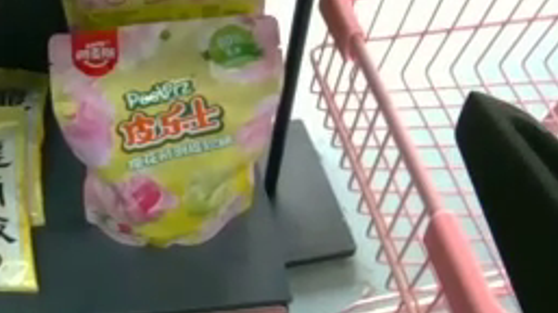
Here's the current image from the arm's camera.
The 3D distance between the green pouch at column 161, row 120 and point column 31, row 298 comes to 0.18 m.
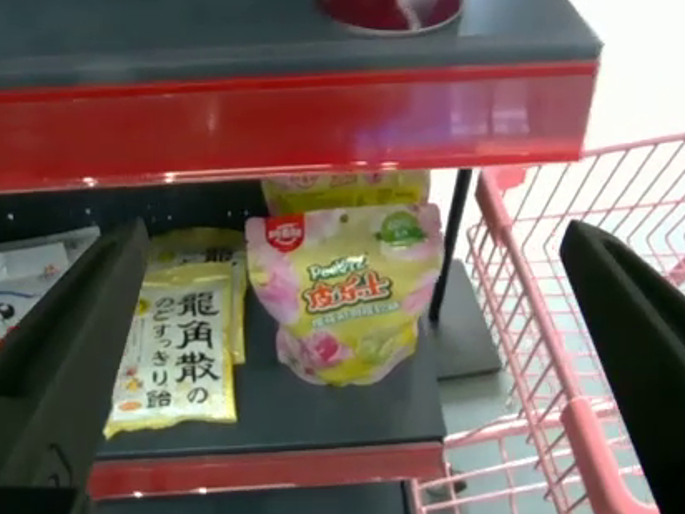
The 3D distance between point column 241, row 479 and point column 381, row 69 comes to 0.45 m.
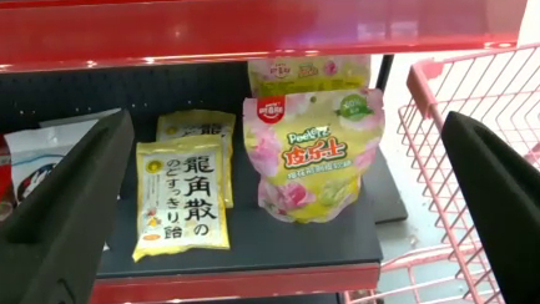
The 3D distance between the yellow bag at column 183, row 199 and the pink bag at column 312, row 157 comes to 0.20 m.
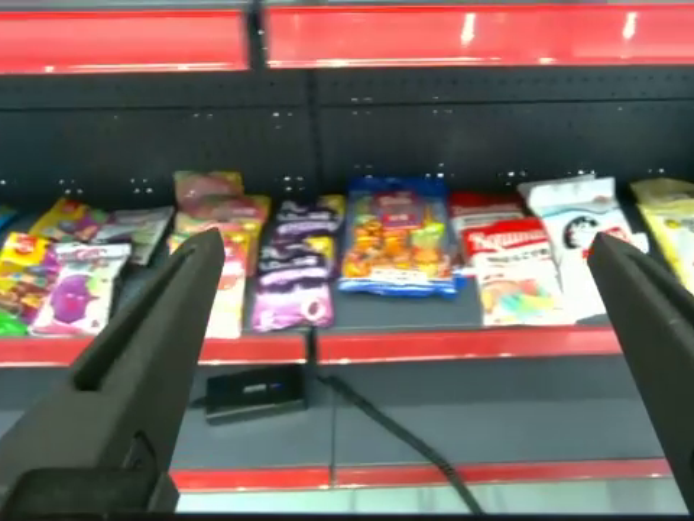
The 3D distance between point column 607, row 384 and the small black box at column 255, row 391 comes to 0.74 m.
